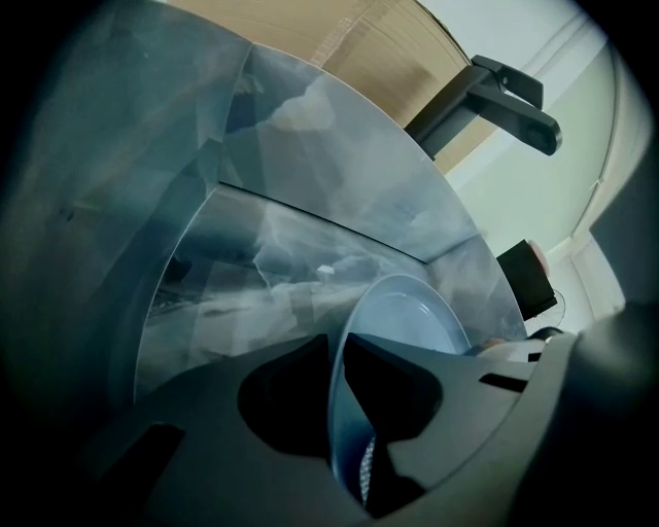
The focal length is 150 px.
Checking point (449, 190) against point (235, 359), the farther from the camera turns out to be point (449, 190).
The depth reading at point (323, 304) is 12.9 cm.
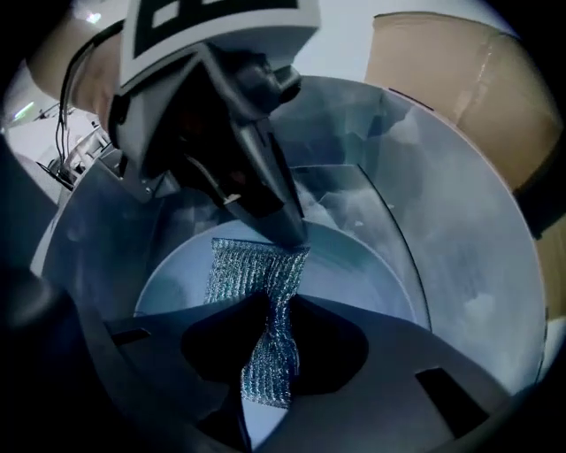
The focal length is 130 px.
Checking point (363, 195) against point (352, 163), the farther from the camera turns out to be point (352, 163).
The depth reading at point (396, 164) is 12.7 cm.
